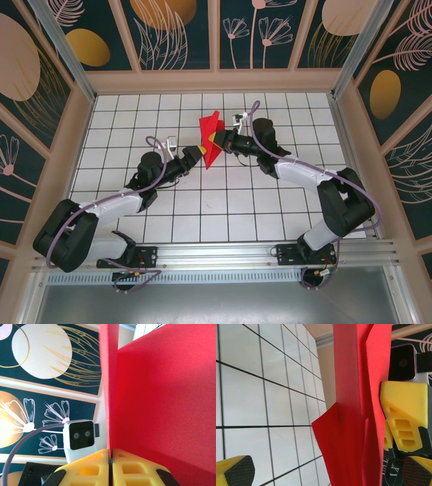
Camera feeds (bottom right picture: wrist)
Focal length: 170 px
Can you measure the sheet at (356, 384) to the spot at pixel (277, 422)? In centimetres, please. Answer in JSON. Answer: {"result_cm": 28.9}
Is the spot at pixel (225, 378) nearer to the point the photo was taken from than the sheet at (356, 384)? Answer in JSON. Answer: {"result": false}
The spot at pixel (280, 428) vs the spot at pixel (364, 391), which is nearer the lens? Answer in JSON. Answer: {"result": "spot at pixel (364, 391)"}
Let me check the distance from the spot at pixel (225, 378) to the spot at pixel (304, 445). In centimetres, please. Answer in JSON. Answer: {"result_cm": 27.2}
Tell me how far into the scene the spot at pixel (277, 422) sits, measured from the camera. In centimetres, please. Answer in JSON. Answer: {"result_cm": 36.4}
